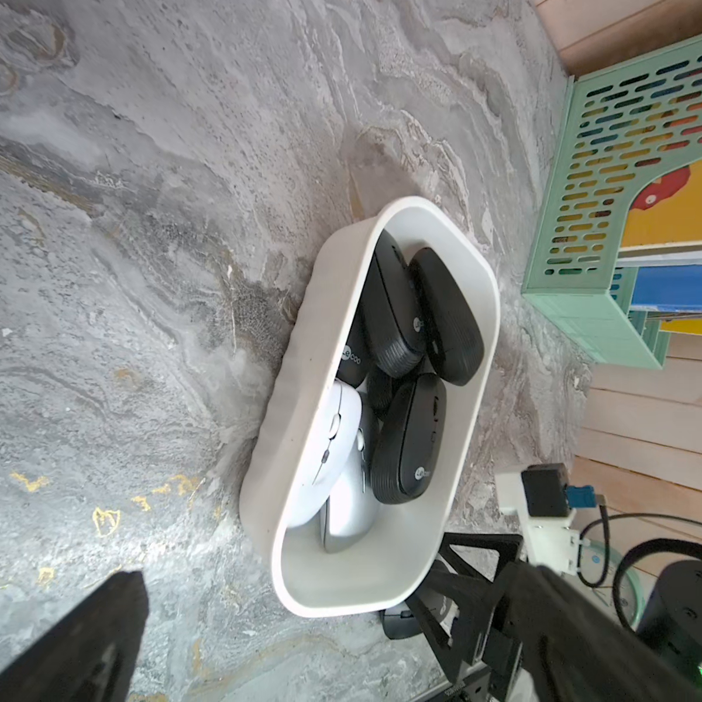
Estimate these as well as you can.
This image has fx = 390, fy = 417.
Question: Between the black mouse located at 404,459 and the white storage box located at 365,578, which one is actually bigger?
Answer: the white storage box

Question: To bring the white mouse located at 337,420 over to the white storage box located at 365,578, does the robot need to move it down or up in the image?
Answer: down

Question: Which direction in the image, down or up, should the black mouse located at 404,459 be moved toward the white storage box located at 365,578?
Answer: down

